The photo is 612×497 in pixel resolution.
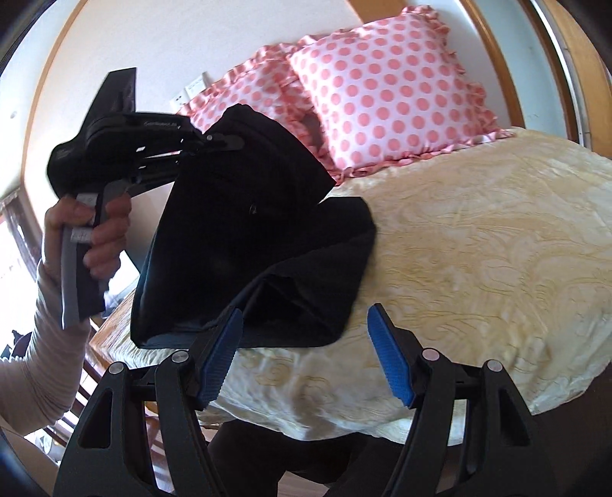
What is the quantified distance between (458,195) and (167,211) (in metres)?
0.313

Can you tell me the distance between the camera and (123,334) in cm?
32.6

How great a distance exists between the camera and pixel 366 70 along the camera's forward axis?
37.5cm

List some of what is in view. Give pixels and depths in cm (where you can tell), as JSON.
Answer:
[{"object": "black pants", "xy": [245, 245]}, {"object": "yellow bedspread", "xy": [478, 237], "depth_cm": 16.4}, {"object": "wooden chair", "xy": [92, 375]}]

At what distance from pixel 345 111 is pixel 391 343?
485 millimetres

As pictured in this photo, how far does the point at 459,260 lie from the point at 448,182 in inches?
6.74

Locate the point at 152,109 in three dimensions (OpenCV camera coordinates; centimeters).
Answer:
(-58.0, -52.8, 63.4)

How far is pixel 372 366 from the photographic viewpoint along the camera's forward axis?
12.2 cm

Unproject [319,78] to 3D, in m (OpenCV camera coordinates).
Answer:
(0.030, -0.387, 0.432)

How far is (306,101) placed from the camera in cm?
52.0

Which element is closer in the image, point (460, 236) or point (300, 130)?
point (460, 236)

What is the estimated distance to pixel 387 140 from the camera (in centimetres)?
42.5

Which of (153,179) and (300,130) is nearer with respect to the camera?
(153,179)

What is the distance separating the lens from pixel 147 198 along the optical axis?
0.853 m

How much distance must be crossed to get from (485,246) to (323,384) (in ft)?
0.530

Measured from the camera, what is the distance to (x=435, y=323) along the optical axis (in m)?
0.125

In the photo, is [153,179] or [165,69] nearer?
[153,179]

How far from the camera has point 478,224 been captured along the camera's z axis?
17.7 cm
